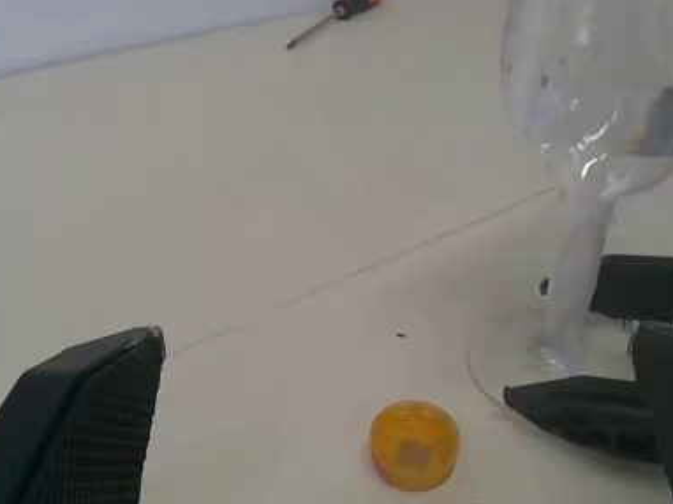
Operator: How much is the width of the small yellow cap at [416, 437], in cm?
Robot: 2.8
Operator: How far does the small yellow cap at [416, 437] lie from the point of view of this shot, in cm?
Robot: 22.8
